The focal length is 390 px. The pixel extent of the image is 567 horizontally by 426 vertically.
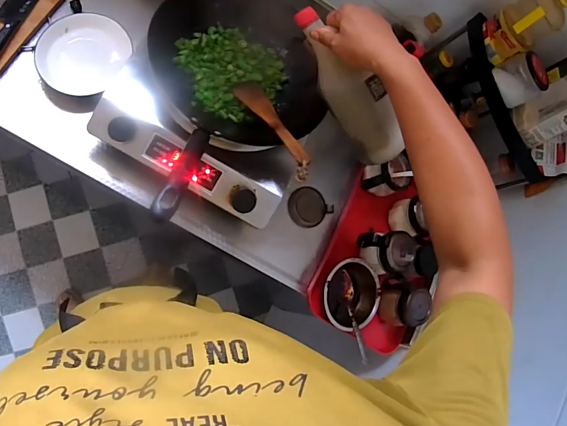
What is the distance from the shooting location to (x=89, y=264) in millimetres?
1228

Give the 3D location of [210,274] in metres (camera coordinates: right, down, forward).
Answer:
(-0.251, 0.216, 1.356)

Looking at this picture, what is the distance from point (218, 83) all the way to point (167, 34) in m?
0.12

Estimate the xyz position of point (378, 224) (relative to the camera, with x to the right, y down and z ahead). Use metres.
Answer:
(0.206, 0.024, 0.823)

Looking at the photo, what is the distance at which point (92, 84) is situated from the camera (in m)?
0.58

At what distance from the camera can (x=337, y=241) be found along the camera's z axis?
2.479 ft

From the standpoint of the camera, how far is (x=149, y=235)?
132.2cm

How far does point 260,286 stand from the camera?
4.635 ft

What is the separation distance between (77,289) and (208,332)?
1.12 m

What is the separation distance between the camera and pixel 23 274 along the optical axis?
3.725ft

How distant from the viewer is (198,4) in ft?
2.06

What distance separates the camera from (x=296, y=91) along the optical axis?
0.71 metres

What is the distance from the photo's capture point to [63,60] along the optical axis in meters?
0.58

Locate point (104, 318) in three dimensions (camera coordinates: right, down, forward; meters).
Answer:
(-0.160, 0.099, 0.326)
